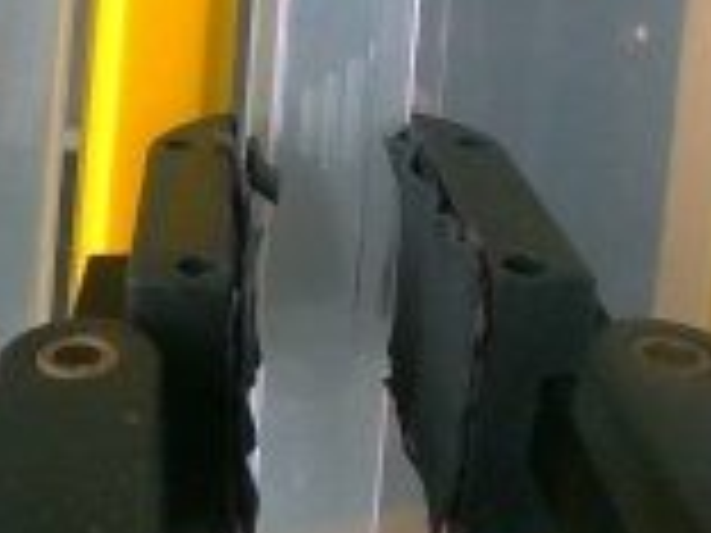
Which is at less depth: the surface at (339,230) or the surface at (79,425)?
The surface at (79,425)
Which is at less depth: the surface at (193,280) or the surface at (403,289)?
The surface at (193,280)
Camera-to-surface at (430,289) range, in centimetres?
Roughly 9.0 centimetres
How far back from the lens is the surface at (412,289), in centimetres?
Roughly 9.5 centimetres
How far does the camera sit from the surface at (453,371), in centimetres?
Roughly 8.4 centimetres
